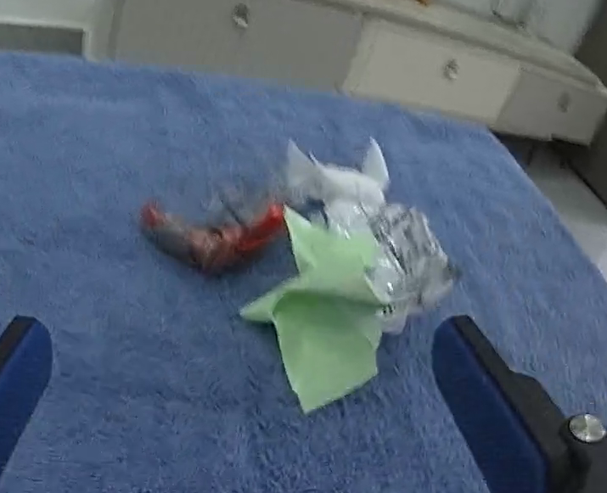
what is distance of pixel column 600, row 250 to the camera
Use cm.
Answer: 154.1
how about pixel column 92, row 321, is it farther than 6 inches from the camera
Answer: yes
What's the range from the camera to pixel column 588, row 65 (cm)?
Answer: 182.8
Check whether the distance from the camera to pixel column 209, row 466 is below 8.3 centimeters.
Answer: no
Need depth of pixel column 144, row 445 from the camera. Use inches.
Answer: 7.7
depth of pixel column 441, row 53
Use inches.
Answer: 52.6
